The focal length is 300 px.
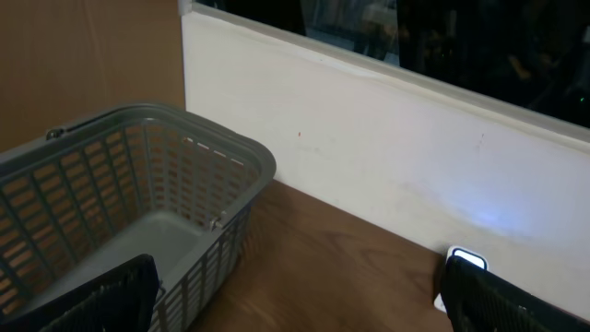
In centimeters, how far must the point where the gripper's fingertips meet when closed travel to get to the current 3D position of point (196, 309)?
45.3

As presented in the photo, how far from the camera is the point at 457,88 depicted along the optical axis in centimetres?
58.0

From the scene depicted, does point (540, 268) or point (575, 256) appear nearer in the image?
point (575, 256)

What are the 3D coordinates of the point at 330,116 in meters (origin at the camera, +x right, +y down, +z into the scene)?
(0.075, -0.113, 0.674)

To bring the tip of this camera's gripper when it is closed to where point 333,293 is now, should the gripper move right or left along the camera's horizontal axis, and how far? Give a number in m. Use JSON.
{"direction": "right", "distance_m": 0.075}

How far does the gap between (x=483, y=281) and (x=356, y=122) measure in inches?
23.63

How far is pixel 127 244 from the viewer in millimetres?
596

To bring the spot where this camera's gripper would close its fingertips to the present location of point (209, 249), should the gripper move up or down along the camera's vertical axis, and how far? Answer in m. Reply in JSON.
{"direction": "down", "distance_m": 0.062}

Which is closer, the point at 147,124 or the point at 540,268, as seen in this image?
the point at 147,124

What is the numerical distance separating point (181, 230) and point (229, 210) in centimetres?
33.1

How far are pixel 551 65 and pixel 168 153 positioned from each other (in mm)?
705

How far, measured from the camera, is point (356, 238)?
733 mm

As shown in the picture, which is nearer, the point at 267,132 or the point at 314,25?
the point at 314,25

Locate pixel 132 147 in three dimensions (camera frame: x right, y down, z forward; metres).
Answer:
(-0.301, -0.036, 0.544)

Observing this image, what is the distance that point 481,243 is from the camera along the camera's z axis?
67.8 centimetres

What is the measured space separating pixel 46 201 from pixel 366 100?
1.878 feet

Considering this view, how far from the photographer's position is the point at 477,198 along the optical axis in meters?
0.63

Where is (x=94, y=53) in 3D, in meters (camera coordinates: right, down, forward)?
(-0.371, -0.208, 0.542)

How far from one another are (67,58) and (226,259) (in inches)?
17.04

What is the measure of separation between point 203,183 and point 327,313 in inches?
13.50

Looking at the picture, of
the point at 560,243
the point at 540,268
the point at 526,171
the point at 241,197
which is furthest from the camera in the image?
the point at 540,268

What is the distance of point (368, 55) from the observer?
62.8cm

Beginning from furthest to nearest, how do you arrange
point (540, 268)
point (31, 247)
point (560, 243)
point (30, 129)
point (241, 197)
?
point (540, 268) > point (560, 243) > point (30, 129) > point (31, 247) > point (241, 197)

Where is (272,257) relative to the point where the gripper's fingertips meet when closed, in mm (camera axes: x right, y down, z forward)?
(-52, 162, 551)

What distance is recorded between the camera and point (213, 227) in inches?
14.21

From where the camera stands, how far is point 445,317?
61.0 cm

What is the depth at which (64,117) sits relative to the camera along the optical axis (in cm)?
53.4
